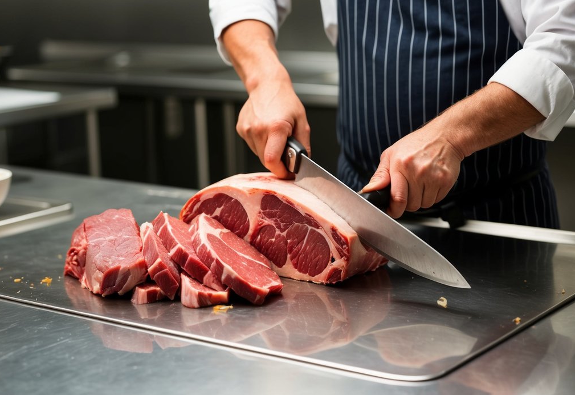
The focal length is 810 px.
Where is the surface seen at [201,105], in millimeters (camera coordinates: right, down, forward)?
(-349, -373, 3284)

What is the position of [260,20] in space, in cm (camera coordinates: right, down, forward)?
(-6, -37, 172)

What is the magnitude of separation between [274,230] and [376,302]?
24 cm

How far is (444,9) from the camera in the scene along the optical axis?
1.55 m

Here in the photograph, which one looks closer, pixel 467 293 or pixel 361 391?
pixel 361 391

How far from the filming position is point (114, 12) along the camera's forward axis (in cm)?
431

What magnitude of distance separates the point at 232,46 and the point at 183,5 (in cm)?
250

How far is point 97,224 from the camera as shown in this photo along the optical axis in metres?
1.40

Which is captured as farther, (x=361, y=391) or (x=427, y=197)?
(x=427, y=197)

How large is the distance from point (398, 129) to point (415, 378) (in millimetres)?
764

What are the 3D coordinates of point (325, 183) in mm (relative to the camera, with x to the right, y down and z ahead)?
(63, -23, 1349)

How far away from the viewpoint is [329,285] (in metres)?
1.31

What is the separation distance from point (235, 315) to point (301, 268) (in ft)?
0.62

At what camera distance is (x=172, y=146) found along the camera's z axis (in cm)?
347

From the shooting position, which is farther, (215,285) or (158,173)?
(158,173)

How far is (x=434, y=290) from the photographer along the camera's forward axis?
49.5 inches

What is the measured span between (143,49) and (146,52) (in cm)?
3

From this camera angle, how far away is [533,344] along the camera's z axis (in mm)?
1055

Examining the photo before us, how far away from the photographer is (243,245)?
1.36m

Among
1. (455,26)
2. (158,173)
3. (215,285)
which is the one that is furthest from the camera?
(158,173)

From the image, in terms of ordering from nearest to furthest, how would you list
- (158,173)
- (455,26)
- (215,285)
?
(215,285), (455,26), (158,173)

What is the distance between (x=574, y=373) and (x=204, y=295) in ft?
1.72

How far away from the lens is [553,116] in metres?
1.34
